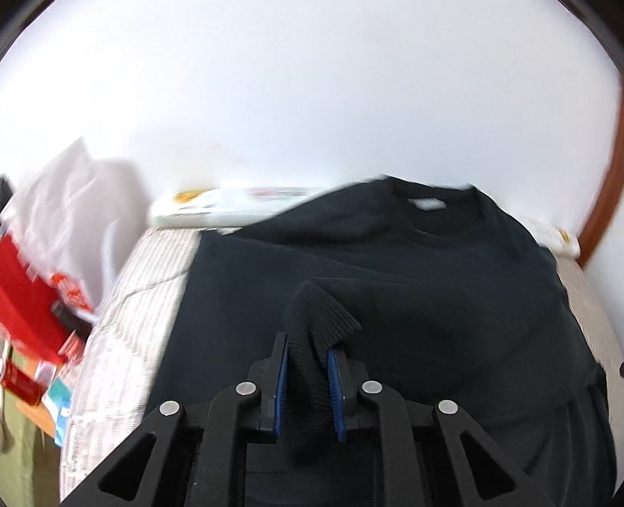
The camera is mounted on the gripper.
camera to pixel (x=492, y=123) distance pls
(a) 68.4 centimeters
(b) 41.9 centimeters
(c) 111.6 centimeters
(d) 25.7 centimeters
d
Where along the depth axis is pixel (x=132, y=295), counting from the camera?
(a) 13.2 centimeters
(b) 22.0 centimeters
b
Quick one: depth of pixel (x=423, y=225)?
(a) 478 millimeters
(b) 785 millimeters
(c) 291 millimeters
c
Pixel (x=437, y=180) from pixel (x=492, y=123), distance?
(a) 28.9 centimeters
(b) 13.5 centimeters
b
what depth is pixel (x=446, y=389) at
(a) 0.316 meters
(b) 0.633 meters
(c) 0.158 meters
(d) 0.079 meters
c
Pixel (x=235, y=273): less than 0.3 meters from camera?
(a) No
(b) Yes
b
